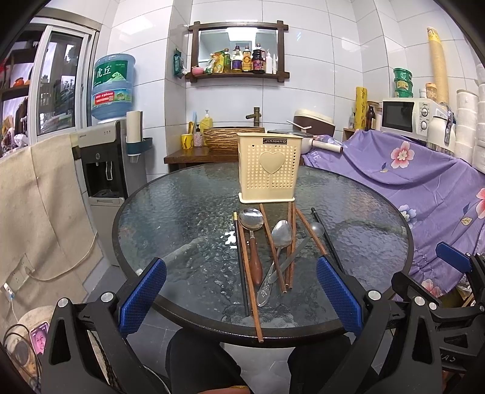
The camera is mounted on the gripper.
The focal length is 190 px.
- Hey, the place where the cream perforated utensil holder located at [269, 167] is: how would the metal spoon located at [282, 232] have to move to get there, in the camera's left/right, up/down and forward/back?
A) left by 5 mm, then up by 126 mm, then forward by 108 mm
B) left by 5 mm, then down by 126 mm, then forward by 108 mm
- A) left by 5 mm, then up by 126 mm, then forward by 108 mm
- camera frame: the location of the smaller spoon located at [317, 229] relative to the cream perforated utensil holder located at [269, 167], as left/right, up/down, forward/back distances?
A) left by 74 mm, then down by 125 mm, then back by 90 mm
B) left by 74 mm, then up by 125 mm, then back by 90 mm
C) right by 74 mm, then up by 125 mm, then back by 90 mm
D) right by 74 mm, then down by 125 mm, then back by 90 mm
- D) right by 74 mm, then down by 125 mm, then back by 90 mm
- From this view, does the cream perforated utensil holder located at [269, 167] appear narrower than 250 mm?
A) No
B) Yes
- B) Yes
